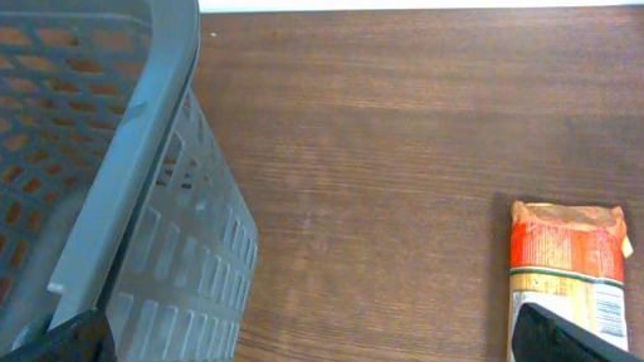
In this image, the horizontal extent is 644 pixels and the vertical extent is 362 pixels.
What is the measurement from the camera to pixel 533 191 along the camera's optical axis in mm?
395

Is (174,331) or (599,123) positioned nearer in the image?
(174,331)

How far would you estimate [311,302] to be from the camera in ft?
1.26

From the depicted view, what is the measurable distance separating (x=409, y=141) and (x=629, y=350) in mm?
261

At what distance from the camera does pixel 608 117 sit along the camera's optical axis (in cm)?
41.4

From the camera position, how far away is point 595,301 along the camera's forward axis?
317 millimetres

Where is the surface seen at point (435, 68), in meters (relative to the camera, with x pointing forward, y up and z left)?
(0.471, 0.129, -0.131)

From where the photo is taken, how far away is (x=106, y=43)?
237 millimetres

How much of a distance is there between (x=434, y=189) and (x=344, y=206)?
0.09m

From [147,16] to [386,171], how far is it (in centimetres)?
29.9

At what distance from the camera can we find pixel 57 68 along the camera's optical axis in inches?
10.70

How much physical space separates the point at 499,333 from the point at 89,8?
379 millimetres

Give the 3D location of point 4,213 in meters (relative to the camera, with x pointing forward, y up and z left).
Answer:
(0.382, -0.031, 0.304)

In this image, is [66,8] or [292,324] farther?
[292,324]

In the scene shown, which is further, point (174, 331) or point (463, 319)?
point (463, 319)

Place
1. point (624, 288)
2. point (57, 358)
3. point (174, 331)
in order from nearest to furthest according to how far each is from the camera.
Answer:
point (57, 358) → point (174, 331) → point (624, 288)

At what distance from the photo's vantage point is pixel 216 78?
1.695 ft

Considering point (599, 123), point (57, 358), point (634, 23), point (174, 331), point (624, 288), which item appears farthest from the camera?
point (634, 23)

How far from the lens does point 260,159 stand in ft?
1.50

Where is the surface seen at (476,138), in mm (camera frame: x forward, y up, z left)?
(427, 44, -160)

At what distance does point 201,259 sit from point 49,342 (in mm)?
169

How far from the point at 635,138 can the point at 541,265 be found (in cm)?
18.2

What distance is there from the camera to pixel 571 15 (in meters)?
0.47
